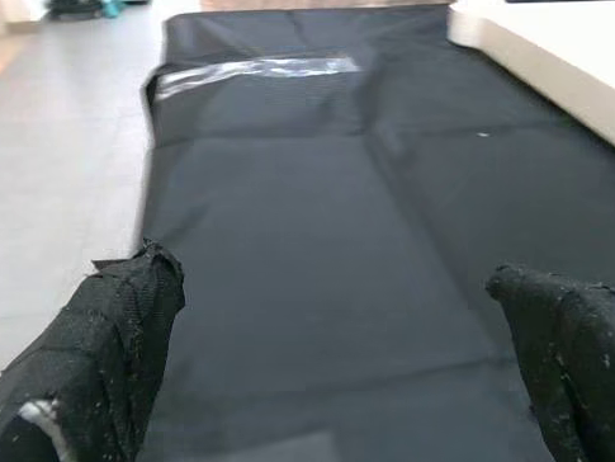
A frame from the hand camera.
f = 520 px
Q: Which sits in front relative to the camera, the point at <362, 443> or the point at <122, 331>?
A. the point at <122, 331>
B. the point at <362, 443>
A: A.
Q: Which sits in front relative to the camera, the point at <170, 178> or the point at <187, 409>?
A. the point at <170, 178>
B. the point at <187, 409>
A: B.
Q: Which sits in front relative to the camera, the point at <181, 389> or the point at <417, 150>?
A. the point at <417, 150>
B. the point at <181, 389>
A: B.
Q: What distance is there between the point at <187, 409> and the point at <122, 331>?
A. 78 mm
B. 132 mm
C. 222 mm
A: B.
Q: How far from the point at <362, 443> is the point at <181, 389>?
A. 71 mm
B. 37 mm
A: A.
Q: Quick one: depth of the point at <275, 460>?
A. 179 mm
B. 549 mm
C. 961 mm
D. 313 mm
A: A.
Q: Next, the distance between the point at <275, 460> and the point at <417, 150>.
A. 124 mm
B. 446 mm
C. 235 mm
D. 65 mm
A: C.
